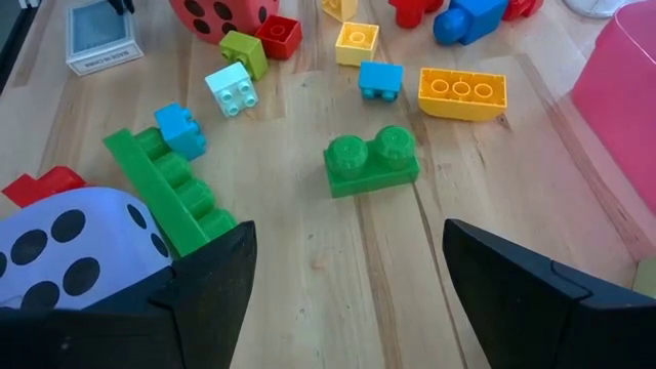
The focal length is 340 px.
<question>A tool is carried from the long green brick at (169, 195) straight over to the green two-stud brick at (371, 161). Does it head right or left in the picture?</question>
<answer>right</answer>
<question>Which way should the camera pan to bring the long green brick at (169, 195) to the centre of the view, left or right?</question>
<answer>left</answer>
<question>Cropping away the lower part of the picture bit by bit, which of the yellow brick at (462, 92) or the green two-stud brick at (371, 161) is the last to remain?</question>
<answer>the yellow brick</answer>
